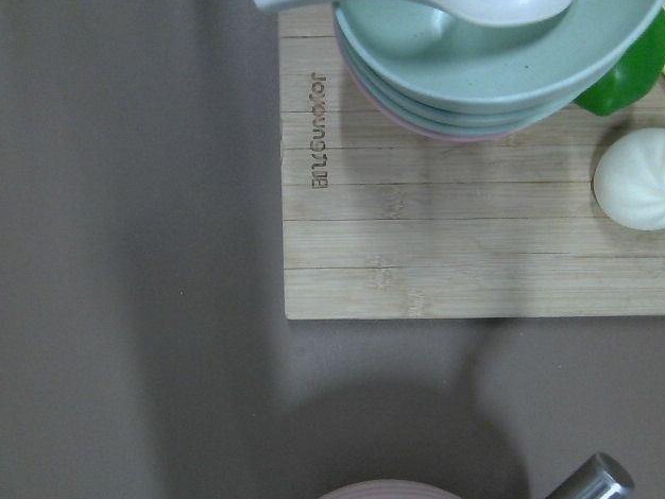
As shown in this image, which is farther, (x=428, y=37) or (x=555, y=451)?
(x=555, y=451)

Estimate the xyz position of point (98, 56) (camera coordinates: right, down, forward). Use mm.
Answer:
(-152, -126, 319)

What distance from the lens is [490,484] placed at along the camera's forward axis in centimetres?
33.6

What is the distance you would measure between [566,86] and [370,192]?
0.15m

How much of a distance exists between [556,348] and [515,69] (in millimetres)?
186

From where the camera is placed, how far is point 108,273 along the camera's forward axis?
1.084ft

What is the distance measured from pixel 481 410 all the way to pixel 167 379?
0.21 m

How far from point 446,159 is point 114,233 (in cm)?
22.4

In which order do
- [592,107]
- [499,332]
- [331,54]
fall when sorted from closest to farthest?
[592,107]
[331,54]
[499,332]

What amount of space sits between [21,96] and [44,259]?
0.11 m

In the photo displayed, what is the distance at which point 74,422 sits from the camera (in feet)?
1.11

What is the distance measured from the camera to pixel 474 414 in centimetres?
33.2

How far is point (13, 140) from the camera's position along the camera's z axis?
325 millimetres

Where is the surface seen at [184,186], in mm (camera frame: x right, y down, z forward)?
(-98, -42, 324)

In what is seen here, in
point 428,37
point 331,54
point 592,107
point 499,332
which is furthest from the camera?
point 499,332

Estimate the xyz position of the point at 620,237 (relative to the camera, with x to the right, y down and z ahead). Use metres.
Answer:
(0.185, -0.008, 0.314)

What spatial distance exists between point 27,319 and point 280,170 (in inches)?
7.93

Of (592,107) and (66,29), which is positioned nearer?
(592,107)

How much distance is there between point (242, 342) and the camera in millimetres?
332

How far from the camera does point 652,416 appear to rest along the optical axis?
33.0 cm

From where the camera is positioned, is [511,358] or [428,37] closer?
[428,37]

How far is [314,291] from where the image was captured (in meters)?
0.32

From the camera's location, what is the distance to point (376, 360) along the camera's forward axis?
1.086 feet
